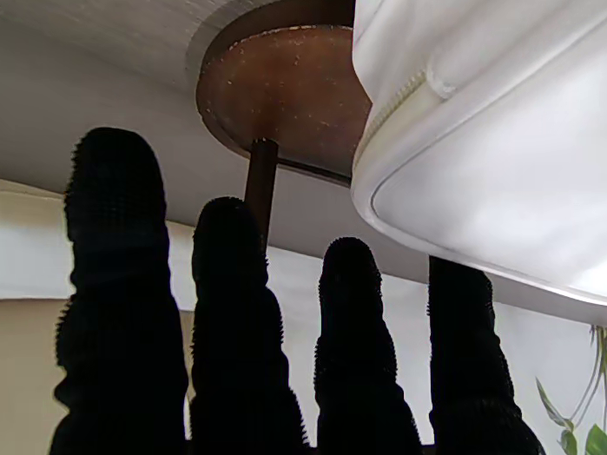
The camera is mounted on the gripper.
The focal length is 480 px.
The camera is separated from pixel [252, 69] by 19.1 centimeters.
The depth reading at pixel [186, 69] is 21.4 centimeters.
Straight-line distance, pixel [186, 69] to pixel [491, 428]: 18.6 centimeters.
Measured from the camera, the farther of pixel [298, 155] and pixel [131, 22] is pixel [298, 155].
